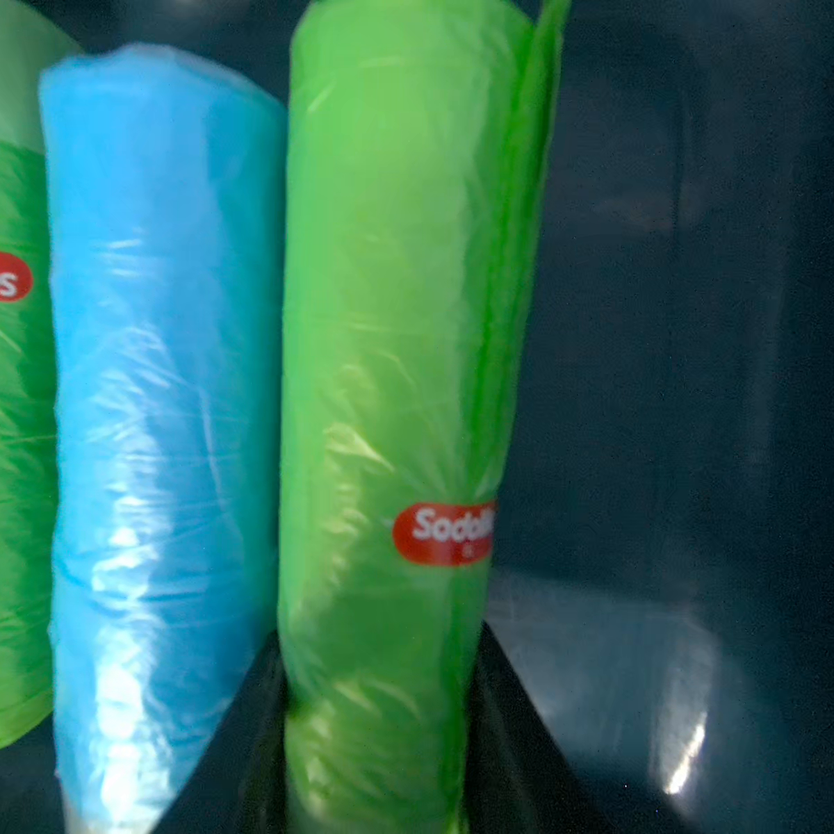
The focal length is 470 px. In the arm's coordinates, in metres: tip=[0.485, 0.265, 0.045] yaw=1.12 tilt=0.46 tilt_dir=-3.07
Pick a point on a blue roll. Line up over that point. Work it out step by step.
Blue roll: pixel (156, 362)
Where the gripper would land: (377, 670)
Offset right in the picture ≈ -0.031 m
Offset up in the picture ≈ 0.057 m
Picture right, in the arm's axes = (cos(yaw), sin(yaw)) = (cos(1.12), sin(1.12)) = (0.436, 0.900)
Picture up, in the arm's axes = (-sin(yaw), cos(yaw)) = (-0.900, 0.436)
Move = offset right * picture right + offset up * picture up = -0.031 * (0.436, 0.900) + 0.057 * (-0.900, 0.436) = (-0.065, -0.003) m
Target = tip + move = (0.485, 0.265) + (-0.065, -0.003) = (0.420, 0.262) m
Distance to move = sqrt((-0.065)^2 + (-0.003)^2) = 0.065 m
Already lined up (within 0.02 m)? 0.065 >= 0.02, so no
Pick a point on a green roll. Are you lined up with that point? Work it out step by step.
Green roll: pixel (395, 325)
Where the gripper would land: (377, 670)
Offset right in the picture ≈ 0.007 m
Offset up in the picture ≈ 0.062 m
Picture right, in the arm's axes = (cos(yaw), sin(yaw)) = (cos(1.12), sin(1.12)) = (0.436, 0.900)
Picture up, in the arm's axes = (-sin(yaw), cos(yaw)) = (-0.900, 0.436)
Move = offset right * picture right + offset up * picture up = 0.007 * (0.436, 0.900) + 0.062 * (-0.900, 0.436) = (-0.053, 0.033) m
Target = tip + move = (0.485, 0.265) + (-0.053, 0.033) = (0.432, 0.298) m
Distance to move = sqrt((-0.053)^2 + 0.033^2) = 0.062 m
Lined up (within 0.02 m)? 0.062 >= 0.02, so no
